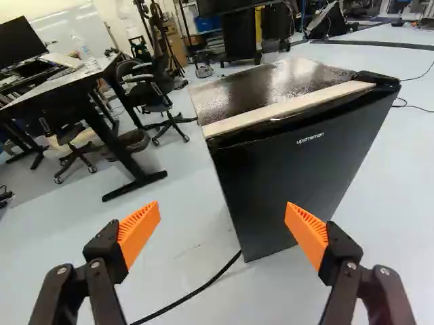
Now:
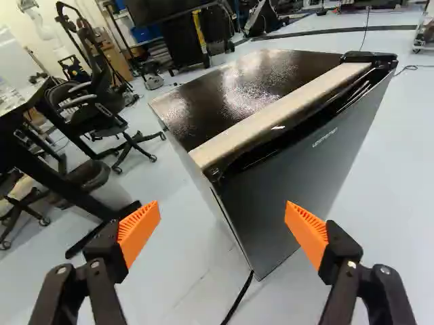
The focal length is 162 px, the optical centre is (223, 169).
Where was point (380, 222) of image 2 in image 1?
[383, 248]
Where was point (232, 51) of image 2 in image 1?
[287, 50]
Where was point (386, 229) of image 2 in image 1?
[387, 256]
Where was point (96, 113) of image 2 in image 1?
[150, 90]
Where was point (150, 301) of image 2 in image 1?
[156, 250]
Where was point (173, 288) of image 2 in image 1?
[175, 246]
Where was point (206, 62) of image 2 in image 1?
[257, 59]
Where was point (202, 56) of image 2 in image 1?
[255, 52]
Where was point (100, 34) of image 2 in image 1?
[168, 19]
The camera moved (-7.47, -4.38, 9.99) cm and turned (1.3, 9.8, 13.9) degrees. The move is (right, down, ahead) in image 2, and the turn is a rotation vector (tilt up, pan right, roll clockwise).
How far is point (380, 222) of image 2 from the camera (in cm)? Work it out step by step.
Same point in image 1: (383, 248)
Lens distortion: too large to triangulate
Depth by eye ≈ 81.2 cm
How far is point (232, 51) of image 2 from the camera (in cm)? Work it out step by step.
Same point in image 1: (287, 50)
Lens distortion: small
Without the rotation = (287, 50) rotated by (-1.3, -9.8, -13.9) degrees = (228, 52)
Disparity in x = 228 - 232 = -4 px, too small to triangulate
Depth by eye ≈ 393.2 cm
